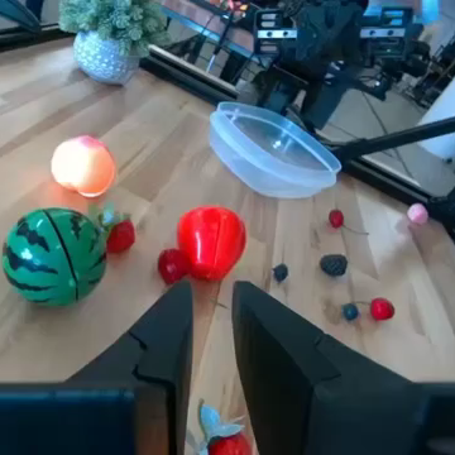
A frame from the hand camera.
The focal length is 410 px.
With respect to the striped green ball at (54, 248), does a rightward slide of the gripper in the camera image move it away from it or toward it?
=> away from it
Which side of the gripper, left or right, faces away from the striped green ball at (54, 248) in the camera image?
=> right
In a camera frame with z pointing forward, is the z-offset from the glowing peach-coloured ball at (82, 163) to the striped green ball at (54, 248) negative or positive?
=> negative
